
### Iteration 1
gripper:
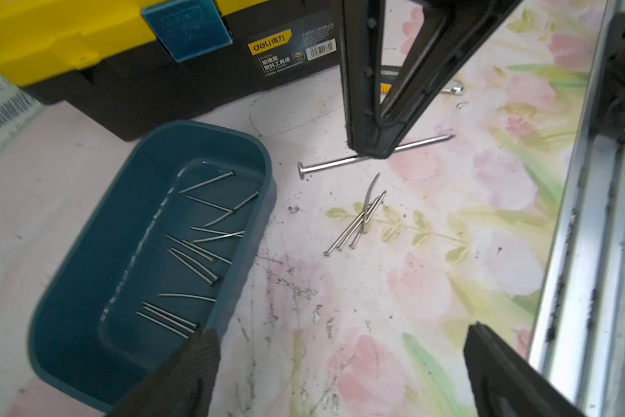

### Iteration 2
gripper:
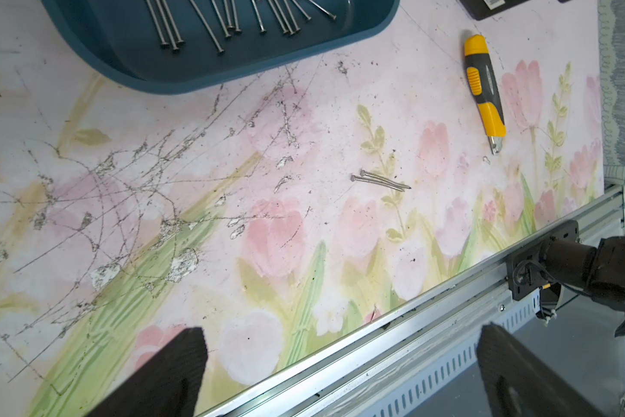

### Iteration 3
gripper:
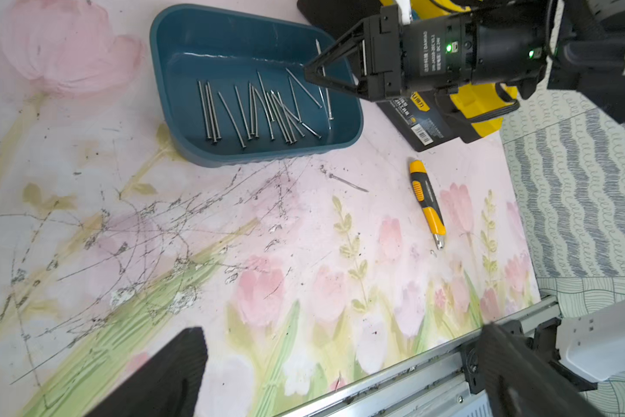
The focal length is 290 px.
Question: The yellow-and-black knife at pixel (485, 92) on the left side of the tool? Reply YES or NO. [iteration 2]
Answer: NO.

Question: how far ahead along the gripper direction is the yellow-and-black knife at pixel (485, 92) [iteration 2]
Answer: Approximately 32.8 centimetres.

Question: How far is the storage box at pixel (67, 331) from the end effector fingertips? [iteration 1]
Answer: The gap is 32.4 centimetres.

